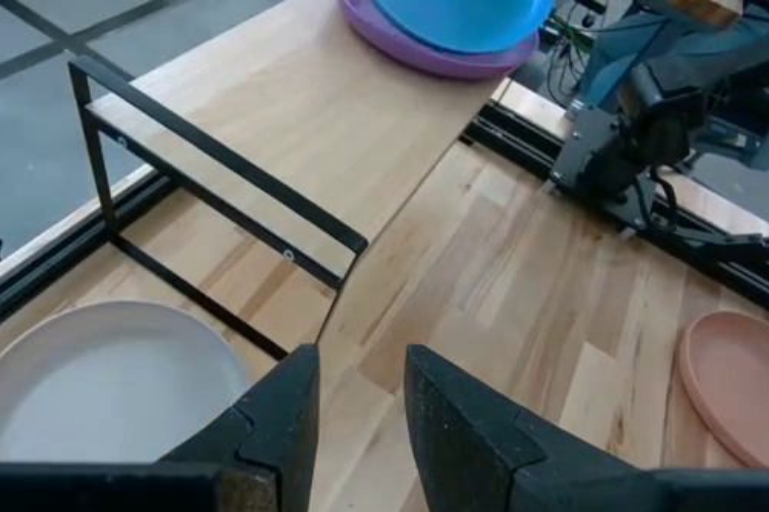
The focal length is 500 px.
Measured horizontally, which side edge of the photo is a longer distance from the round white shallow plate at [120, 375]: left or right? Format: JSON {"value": "right"}
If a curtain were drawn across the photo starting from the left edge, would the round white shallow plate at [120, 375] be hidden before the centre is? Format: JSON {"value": "yes"}
